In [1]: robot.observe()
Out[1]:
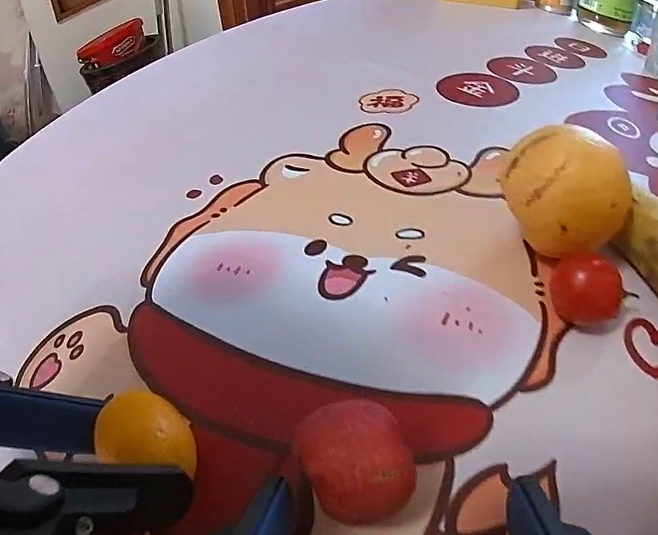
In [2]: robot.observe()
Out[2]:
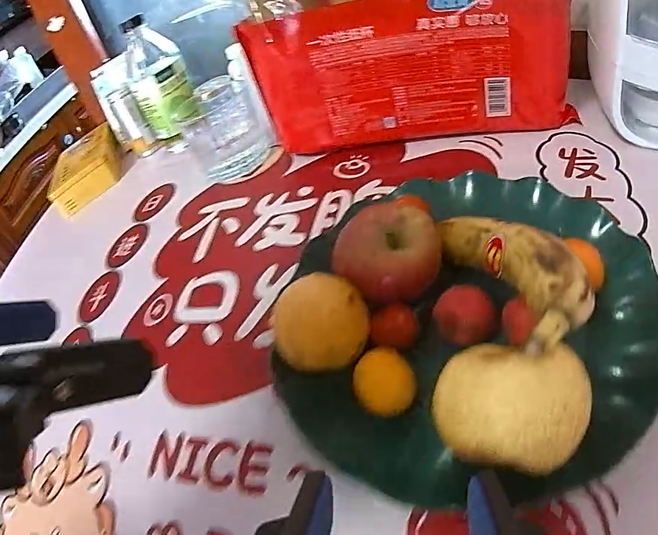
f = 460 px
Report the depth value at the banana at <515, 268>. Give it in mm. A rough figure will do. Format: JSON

{"result_mm": 215}

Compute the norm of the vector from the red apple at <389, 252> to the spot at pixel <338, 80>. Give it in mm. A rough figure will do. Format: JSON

{"result_mm": 203}

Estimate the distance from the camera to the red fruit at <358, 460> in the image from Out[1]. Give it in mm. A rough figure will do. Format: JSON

{"result_mm": 102}

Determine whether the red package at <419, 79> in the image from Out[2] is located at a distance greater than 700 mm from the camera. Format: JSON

{"result": false}

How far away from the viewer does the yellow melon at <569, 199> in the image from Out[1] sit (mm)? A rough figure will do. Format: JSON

{"result_mm": 142}

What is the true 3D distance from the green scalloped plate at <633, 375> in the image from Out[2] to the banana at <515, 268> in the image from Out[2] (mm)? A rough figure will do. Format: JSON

{"result_mm": 85}

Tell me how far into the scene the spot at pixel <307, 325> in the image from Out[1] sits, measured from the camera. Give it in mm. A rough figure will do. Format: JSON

{"result_mm": 165}

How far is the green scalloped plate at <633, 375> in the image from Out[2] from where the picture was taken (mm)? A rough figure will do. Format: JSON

{"result_mm": 189}

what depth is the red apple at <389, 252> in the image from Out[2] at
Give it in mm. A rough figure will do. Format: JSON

{"result_mm": 251}

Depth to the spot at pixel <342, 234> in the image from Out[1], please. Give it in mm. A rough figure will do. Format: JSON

{"result_mm": 196}

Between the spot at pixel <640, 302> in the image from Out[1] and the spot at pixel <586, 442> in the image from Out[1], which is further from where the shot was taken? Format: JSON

{"result": "spot at pixel <640, 302> in the image from Out[1]"}

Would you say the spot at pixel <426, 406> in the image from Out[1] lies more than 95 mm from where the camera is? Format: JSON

{"result": true}

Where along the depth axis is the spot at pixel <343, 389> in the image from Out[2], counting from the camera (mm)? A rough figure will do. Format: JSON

{"result_mm": 244}

